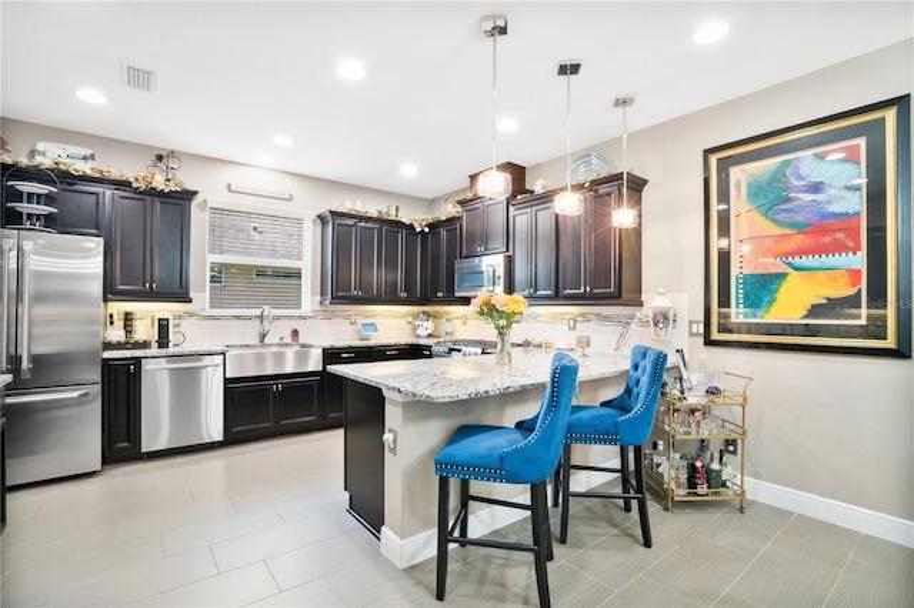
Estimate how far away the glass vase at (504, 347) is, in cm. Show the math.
Edges: (503, 329), (503, 365)
Physical span ≈ 26.1 cm
Span in the image = 365 − 329 = 36 px
Focal length ≈ 430 px
Depth = focal length × physical span / span in the image = 430 × 26.1 / 36 = 311.8 cm
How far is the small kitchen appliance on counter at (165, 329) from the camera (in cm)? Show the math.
Edges: (163, 314), (163, 348)
Physical span ≈ 34.2 cm
Span in the image = 348 − 314 = 34 px
Depth = focal length × physical span / span in the image = 430 × 34.2 / 34 = 432.5 cm
